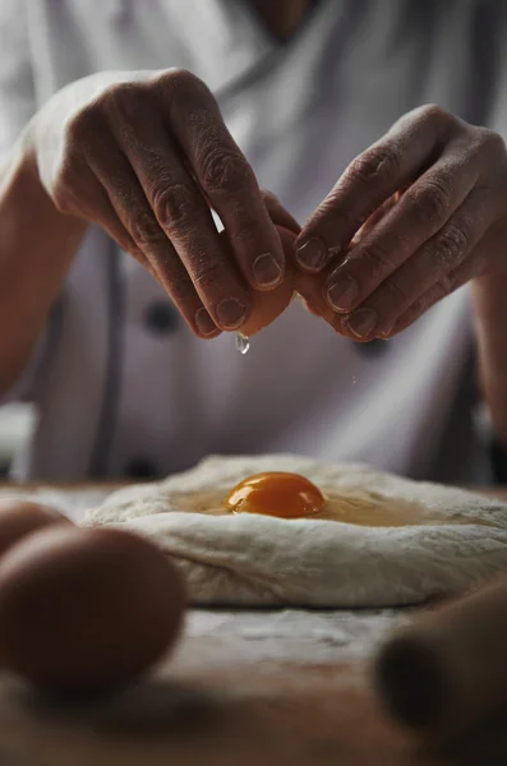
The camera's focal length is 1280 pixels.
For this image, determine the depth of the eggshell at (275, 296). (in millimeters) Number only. 480
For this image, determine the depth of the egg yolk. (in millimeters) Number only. 507
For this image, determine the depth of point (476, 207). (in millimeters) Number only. 507
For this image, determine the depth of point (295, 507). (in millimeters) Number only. 504
